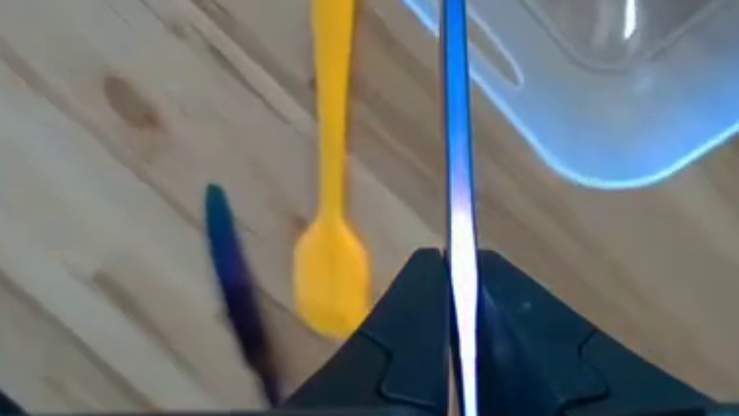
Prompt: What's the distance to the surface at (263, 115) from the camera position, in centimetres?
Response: 29.2 cm.

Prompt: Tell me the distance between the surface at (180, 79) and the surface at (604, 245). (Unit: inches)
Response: The distance is about 8.1 in.

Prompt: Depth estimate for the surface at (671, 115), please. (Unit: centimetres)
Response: Looks like 23.8 cm.

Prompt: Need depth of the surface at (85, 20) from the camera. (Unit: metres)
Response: The camera is 0.297 m from the surface at (85, 20).

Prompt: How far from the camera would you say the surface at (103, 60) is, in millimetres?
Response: 305 mm or so.

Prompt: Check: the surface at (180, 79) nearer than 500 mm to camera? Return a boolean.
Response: true

